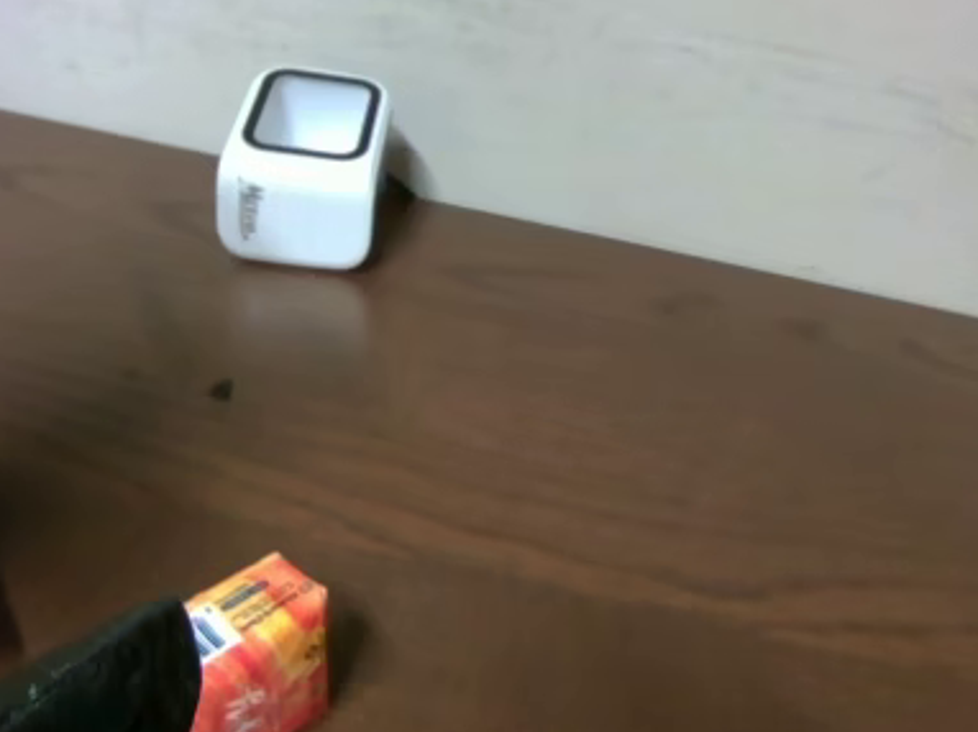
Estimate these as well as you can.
Q: If a curtain were drawn across the photo starting from the right edge, would the orange box at (259, 612) be hidden before the centre is?
1) yes
2) no
A: 2)
Q: If you stood beside the camera facing the same way as the lens, which side is the orange box at (259, 612) on, right or left?
1) left
2) right
A: 1)
